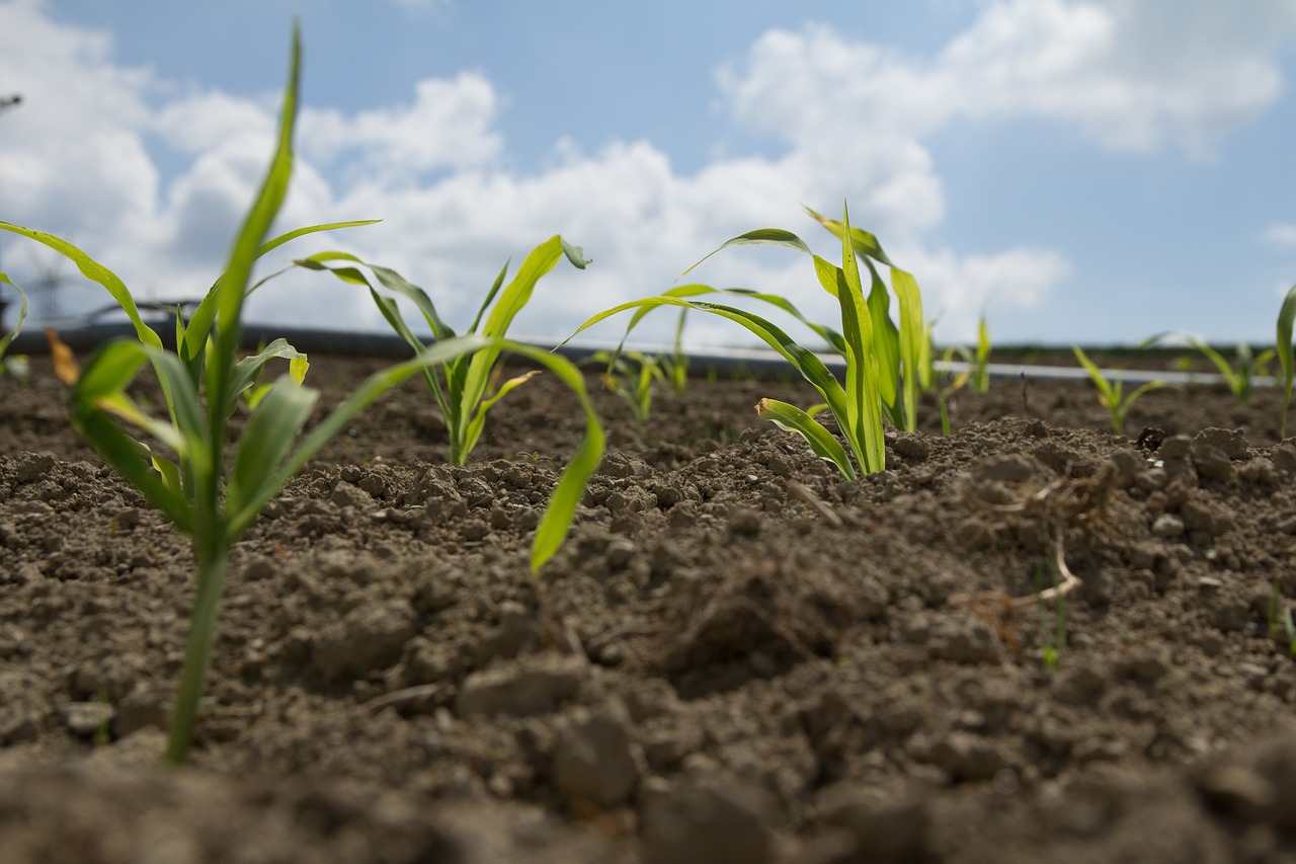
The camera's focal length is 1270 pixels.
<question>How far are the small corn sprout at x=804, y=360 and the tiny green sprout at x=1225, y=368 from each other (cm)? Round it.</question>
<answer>I get 72 centimeters.</answer>
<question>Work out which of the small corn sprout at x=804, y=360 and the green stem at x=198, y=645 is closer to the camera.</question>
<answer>Closer: the green stem</answer>
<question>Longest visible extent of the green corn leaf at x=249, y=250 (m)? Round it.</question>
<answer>It's 0.13 meters long.</answer>
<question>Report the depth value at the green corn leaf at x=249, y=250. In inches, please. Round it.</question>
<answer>15 inches or so.</answer>
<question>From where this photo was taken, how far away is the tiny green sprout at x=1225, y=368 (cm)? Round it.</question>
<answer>Maybe 114 centimeters.</answer>
